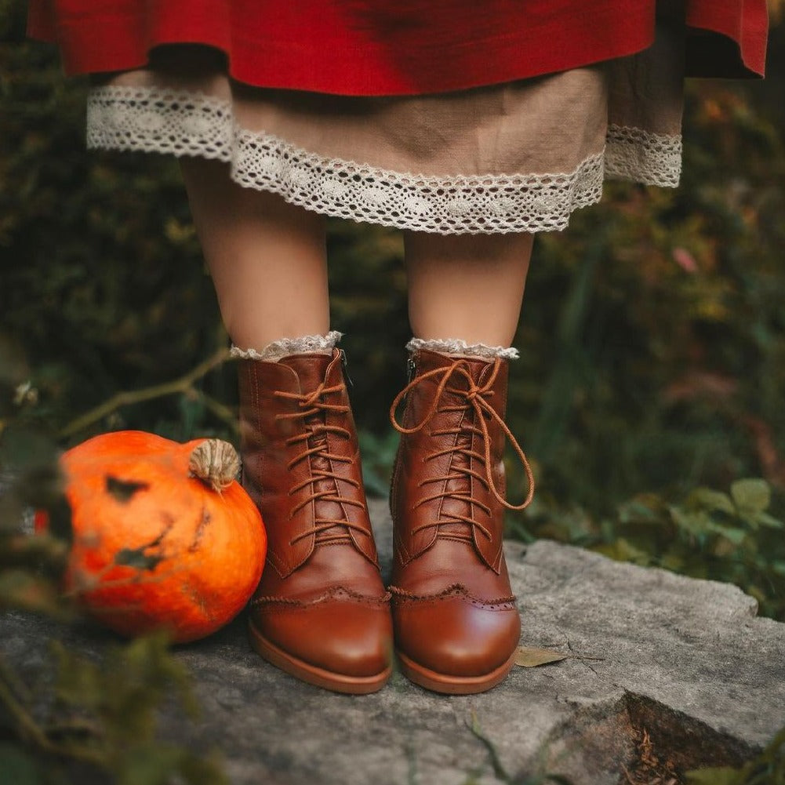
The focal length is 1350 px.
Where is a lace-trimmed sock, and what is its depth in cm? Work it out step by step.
Location: (462, 347)
Endpoints: (408, 343), (517, 353)
Size in the image = sqrt((517 - 408)**2 + (353 - 343)**2) = 109 px
Actual size ~ 8.8 cm
Distance = focal length * actual size / size in the image = 1350 * 8.8 / 109 = 109.0 cm
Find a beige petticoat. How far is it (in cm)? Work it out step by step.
Location: (412, 137)
Endpoints: (87, 128), (681, 147)
Size in the image = sqrt((681 - 87)**2 + (147 - 128)**2) = 594 px
Actual size ~ 44.9 cm
Distance = focal length * actual size / size in the image = 1350 * 44.9 / 594 = 102.0 cm
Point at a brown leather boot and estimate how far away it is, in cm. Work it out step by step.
Location: (453, 526)
Endpoints: (451, 356), (453, 693)
Size in the image = sqrt((453 - 451)**2 + (693 - 356)**2) = 337 px
Actual size ~ 26.6 cm
Distance = focal length * actual size / size in the image = 1350 * 26.6 / 337 = 106.6 cm
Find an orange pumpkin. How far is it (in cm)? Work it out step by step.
Location: (160, 533)
Endpoints: (94, 437), (223, 624)
Size in the image = sqrt((223 - 94)**2 + (624 - 437)**2) = 227 px
Actual size ~ 15.9 cm
Distance = focal length * actual size / size in the image = 1350 * 15.9 / 227 = 94.6 cm
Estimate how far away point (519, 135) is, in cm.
101.2
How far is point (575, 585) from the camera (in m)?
1.215
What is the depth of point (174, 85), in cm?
93.3
